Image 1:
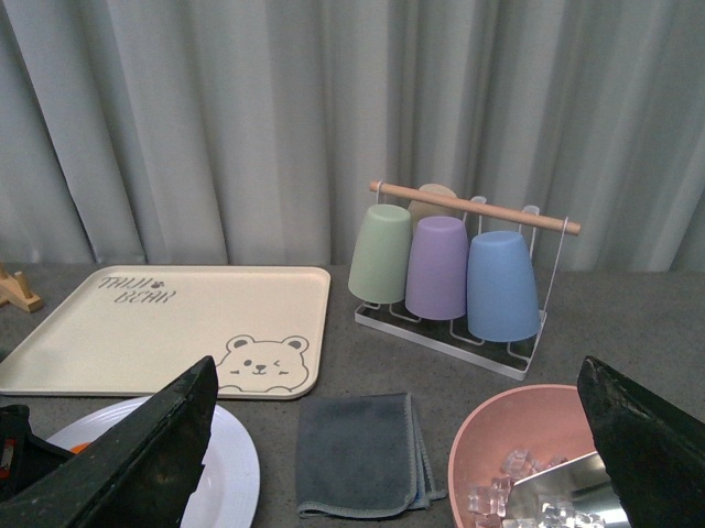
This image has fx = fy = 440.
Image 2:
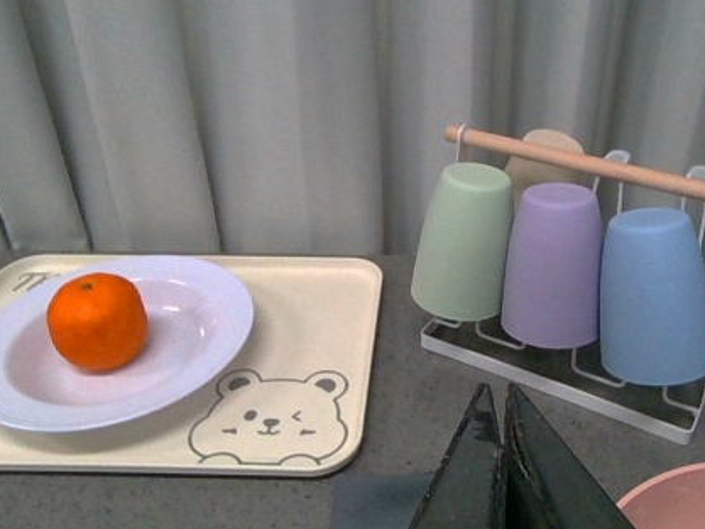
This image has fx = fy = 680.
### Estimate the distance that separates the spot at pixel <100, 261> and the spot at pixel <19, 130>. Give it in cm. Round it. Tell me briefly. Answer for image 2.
Somewhere around 15 cm.

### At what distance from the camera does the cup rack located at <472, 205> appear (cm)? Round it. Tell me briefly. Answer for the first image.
51 cm, roughly.

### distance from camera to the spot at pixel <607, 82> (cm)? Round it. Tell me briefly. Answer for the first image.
61 cm.

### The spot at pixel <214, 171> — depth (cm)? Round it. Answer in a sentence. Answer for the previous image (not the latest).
It's 68 cm away.

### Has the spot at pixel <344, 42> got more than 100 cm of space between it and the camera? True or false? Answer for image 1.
false

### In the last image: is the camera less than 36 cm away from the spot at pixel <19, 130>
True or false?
false

